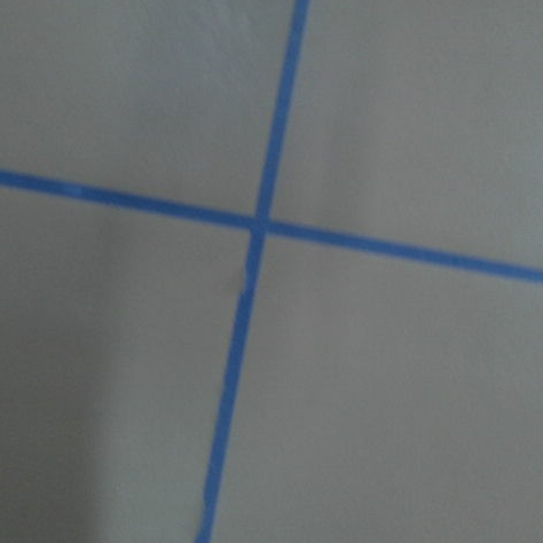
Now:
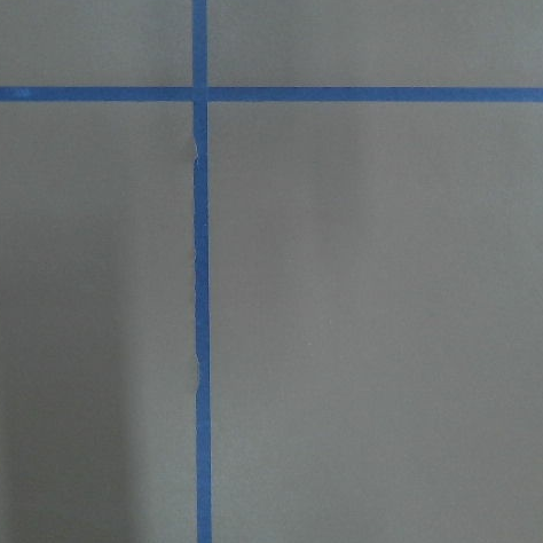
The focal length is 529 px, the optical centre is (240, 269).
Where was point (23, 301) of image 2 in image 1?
[28, 413]
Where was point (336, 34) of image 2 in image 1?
[404, 190]
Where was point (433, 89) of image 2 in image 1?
[488, 262]
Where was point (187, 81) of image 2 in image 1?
[249, 210]
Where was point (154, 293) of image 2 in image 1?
[172, 425]
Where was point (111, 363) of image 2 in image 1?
[112, 495]
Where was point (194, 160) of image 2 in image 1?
[240, 292]
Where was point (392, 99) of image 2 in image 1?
[448, 264]
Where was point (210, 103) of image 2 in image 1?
[267, 235]
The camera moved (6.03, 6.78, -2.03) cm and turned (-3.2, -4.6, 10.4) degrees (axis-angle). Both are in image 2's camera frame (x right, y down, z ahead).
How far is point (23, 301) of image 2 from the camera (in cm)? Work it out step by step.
Match in image 1: (28, 413)
Lens distortion: small
Corrected for the turn = (28, 413) rotated by (3.2, 4.6, -10.4) degrees = (104, 409)
Disparity in y = 409 − 301 = 108 px
Pixels from centre = 409 − 269 = 140 px
Depth = (focal length × move down − pixels from centre × move ahead) ÷ disparity = (529 × 6.78 − 140 × (-2.03)) ÷ 108 = (3586.62 − (-284.2)) ÷ 108 = 3870.82 ÷ 108 = 35.8 cm
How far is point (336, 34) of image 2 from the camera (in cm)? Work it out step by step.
Match in image 1: (404, 190)
Lens distortion: small
Corrected for the turn = (404, 190) rotated by (3.2, 4.6, -10.4) degrees = (433, 123)
Disparity in x = 433 − 336 = 97 px
Pixels from centre = 433 − 240 = 193 px
Depth = (focal length × move right − pixels from centre × move ahead) ÷ disparity = (529 × 6.03 − 193 × (-2.03)) ÷ 97 = (3189.87 − (-391.79)) ÷ 97 = 3581.66 ÷ 97 = 36.9 cm
